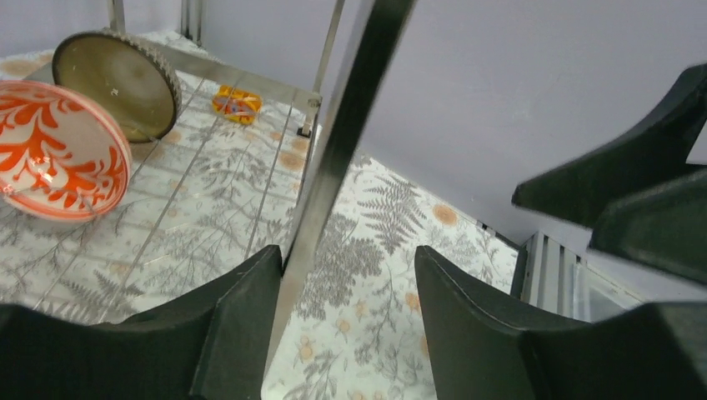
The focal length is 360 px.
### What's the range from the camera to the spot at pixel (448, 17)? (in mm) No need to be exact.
493 millimeters

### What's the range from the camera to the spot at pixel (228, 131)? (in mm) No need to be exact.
502 millimeters

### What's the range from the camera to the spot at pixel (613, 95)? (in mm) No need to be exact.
457 millimeters

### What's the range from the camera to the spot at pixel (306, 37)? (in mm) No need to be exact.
600 millimeters

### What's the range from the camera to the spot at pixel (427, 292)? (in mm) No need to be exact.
132 millimeters

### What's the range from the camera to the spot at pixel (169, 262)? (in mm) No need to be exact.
343 millimeters

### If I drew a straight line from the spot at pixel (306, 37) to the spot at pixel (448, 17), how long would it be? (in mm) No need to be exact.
237 millimeters

